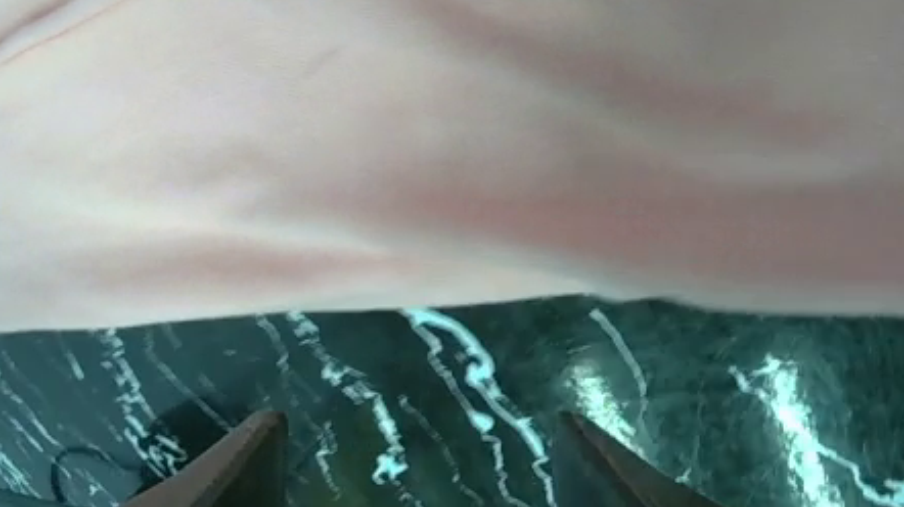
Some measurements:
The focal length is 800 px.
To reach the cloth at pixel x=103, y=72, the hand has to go left.
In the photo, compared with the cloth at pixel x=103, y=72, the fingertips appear lower.
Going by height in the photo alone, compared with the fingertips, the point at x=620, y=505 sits lower.
